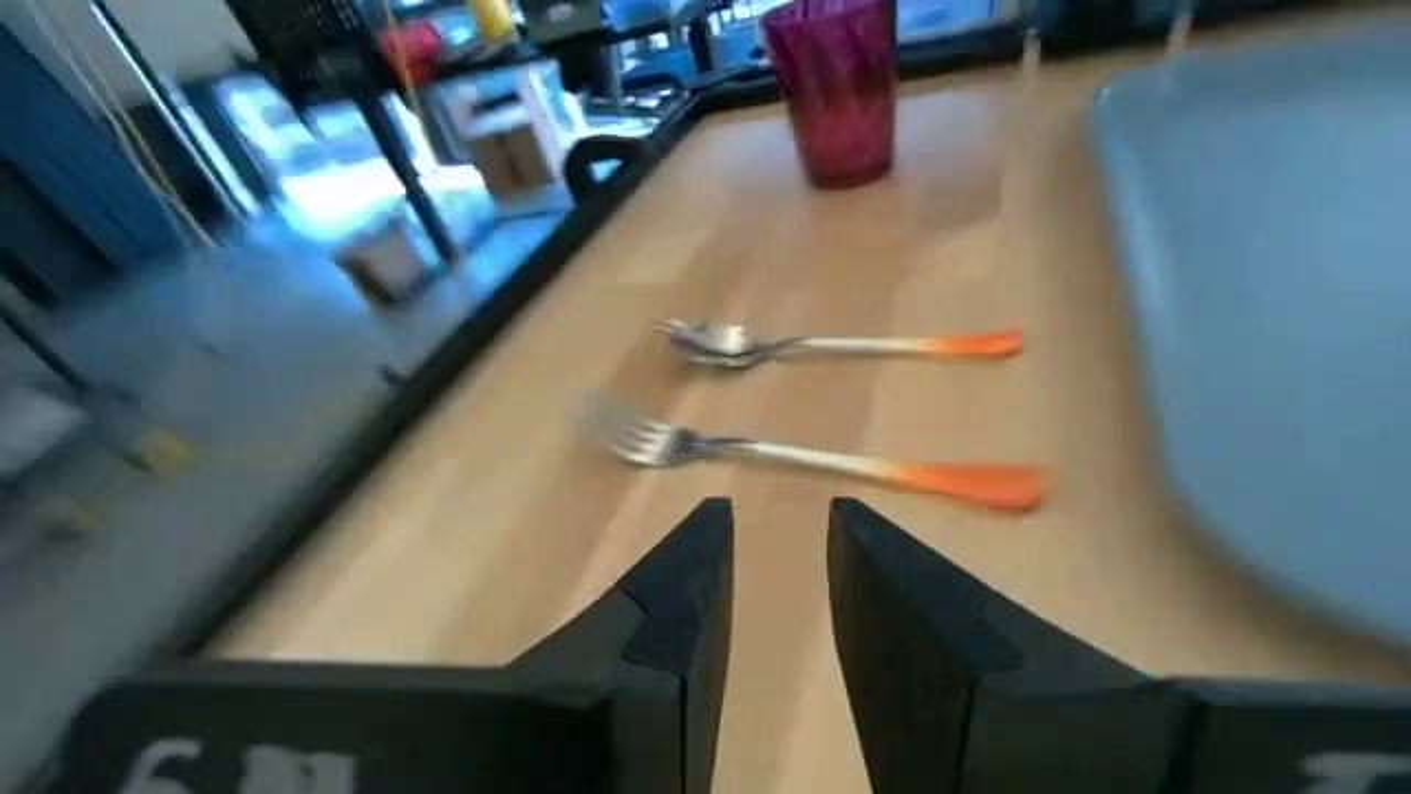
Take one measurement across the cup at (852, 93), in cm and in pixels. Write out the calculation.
Physical size ~ 7.0 cm
Edge pixels: (783, 93), (894, 93)
Size in the image = 894 - 783 = 111 px
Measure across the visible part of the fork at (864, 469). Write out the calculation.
Physical size ~ 19.7 cm
Edge pixels: (588, 428), (1041, 496)
Size in the image = sqrt((1041 - 588)**2 + (496 - 428)**2) = 458 px
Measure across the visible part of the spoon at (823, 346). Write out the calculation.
Physical size ~ 16.4 cm
Edge pixels: (670, 342), (1014, 353)
Size in the image = sqrt((1014 - 670)**2 + (353 - 342)**2) = 344 px
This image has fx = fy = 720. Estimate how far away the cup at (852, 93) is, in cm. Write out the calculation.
Depth = focal length * physical size / size in the image = 720 * 7.0 / 111 = 45.4 cm
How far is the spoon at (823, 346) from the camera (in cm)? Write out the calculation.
Depth = focal length * physical size / size in the image = 720 * 16.4 / 344 = 34.3 cm
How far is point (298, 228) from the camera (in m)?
3.741
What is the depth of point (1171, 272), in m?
0.322
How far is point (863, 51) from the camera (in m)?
0.433
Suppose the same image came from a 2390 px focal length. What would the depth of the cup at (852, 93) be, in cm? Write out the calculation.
Depth = focal length * physical size / size in the image = 2390 * 7.0 / 111 = 150.7 cm
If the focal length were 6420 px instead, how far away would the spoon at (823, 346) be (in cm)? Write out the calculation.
Depth = focal length * physical size / size in the image = 6420 * 16.4 / 344 = 306.1 cm
